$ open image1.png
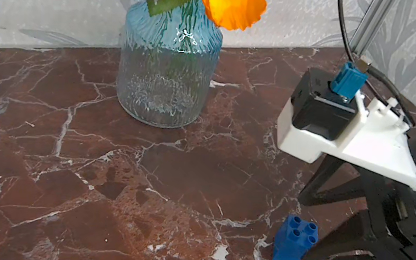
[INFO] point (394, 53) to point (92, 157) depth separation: 46 cm.
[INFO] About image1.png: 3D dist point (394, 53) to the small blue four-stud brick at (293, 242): 68 cm.
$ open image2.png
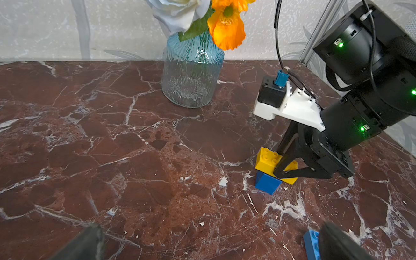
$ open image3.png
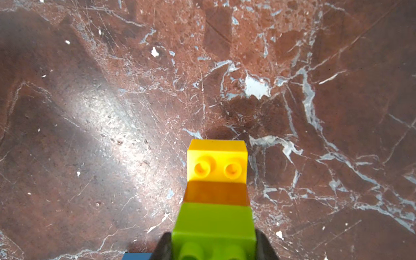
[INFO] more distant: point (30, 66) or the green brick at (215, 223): Point (30, 66).
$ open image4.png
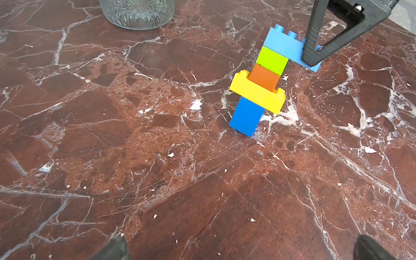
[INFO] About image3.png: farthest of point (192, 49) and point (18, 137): Point (18, 137).
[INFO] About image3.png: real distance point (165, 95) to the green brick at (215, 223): 10 cm.
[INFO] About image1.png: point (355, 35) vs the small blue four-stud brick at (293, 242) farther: Point (355, 35).
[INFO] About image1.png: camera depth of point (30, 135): 40 cm.
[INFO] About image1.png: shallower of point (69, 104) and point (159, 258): Point (159, 258).
